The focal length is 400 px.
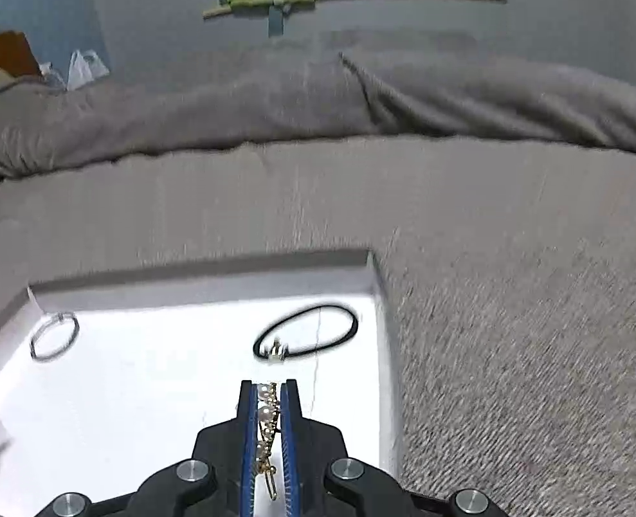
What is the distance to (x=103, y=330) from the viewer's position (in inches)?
10.20

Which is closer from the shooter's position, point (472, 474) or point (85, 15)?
point (472, 474)

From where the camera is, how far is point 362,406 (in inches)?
7.10

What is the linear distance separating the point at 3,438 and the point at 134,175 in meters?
0.469

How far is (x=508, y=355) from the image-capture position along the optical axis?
196mm

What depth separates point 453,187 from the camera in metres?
0.385

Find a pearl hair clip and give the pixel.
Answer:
[267,414]

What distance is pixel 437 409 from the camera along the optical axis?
0.175 metres

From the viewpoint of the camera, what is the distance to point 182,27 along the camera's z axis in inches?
72.54

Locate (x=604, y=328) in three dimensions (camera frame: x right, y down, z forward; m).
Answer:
(0.183, 0.037, 0.199)

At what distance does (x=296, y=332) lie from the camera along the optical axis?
0.754ft

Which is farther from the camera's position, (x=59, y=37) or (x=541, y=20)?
(x=541, y=20)

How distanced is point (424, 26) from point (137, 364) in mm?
2111

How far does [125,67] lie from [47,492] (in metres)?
2.427

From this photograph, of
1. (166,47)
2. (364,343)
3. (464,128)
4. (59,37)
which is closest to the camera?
(364,343)

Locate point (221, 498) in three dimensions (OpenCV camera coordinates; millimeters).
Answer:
(-18, 47, 66)

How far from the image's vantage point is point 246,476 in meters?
0.073

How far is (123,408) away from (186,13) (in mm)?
2238
